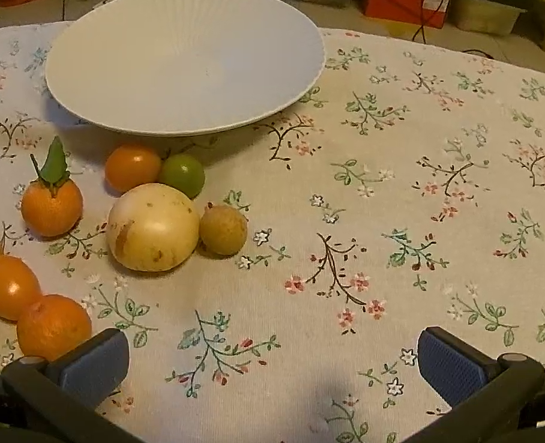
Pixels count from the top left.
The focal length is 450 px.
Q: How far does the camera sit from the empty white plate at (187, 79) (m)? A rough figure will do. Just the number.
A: 0.34
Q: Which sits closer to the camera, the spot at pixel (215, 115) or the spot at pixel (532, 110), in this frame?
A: spot at pixel (215, 115)
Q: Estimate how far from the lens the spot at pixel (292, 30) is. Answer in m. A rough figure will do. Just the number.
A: 0.34
